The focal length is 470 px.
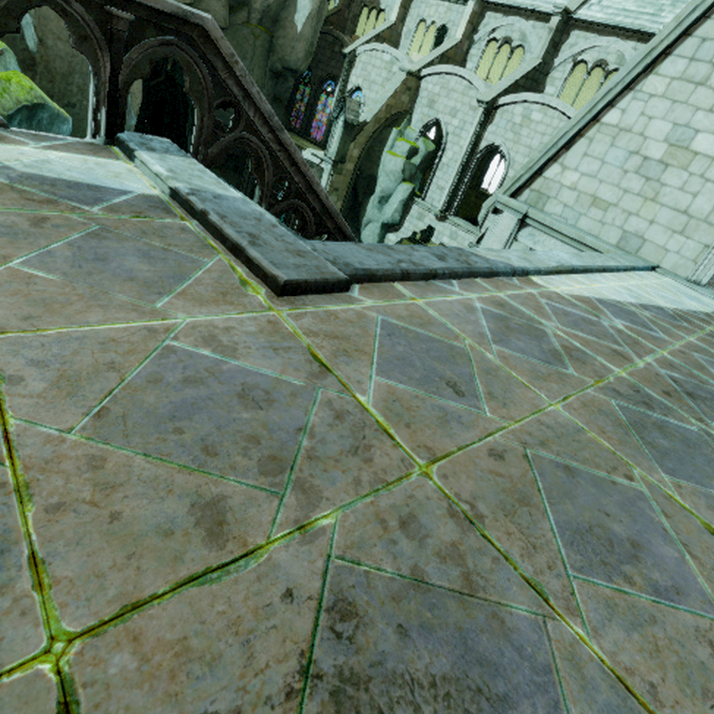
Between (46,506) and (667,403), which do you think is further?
(667,403)

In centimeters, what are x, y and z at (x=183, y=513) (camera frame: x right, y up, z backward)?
(-50, -45, -137)

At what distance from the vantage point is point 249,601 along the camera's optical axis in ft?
4.04

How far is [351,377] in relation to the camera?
89.5 inches

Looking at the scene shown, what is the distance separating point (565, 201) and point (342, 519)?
34.1 feet

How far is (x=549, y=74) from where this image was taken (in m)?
25.9

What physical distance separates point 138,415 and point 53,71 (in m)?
12.2

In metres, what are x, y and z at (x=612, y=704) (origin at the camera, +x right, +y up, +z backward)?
(0.70, -0.96, -1.34)

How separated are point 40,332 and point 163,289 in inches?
26.1

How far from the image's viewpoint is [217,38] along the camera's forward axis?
161 inches

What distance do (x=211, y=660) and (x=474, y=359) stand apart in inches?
86.7

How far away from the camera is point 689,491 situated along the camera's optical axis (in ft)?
8.03

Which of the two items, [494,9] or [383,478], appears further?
[494,9]

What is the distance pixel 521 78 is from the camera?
81.5ft

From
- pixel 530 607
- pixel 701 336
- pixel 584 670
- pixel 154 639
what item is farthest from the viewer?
pixel 701 336

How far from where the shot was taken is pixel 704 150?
8275mm

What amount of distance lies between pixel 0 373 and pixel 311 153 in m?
32.9

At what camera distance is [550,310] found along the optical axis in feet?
14.3

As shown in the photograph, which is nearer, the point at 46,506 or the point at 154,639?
the point at 154,639

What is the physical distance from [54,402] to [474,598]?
1483 mm

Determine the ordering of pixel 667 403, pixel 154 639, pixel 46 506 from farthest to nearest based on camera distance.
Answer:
pixel 667 403, pixel 46 506, pixel 154 639

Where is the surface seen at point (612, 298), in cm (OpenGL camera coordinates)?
(306, 71, -565)

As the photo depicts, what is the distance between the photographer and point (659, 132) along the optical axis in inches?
342
